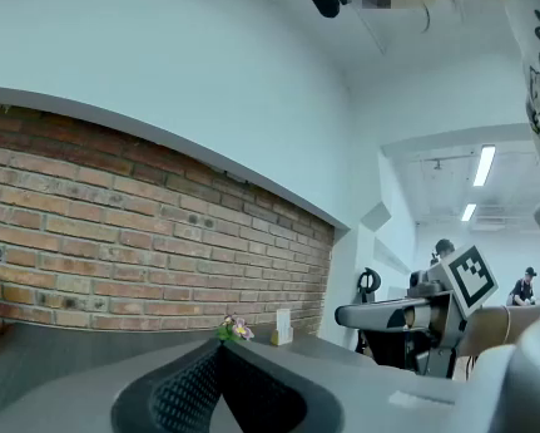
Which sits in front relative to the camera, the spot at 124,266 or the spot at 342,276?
spot at 124,266
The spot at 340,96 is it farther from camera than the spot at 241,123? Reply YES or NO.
YES
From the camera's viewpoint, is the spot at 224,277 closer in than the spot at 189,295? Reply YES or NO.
NO
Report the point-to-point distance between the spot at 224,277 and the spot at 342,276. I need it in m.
0.978
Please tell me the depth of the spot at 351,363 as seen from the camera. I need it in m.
0.578
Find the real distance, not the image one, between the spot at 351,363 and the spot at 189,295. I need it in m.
0.670
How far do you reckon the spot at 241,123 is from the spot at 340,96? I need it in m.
1.411
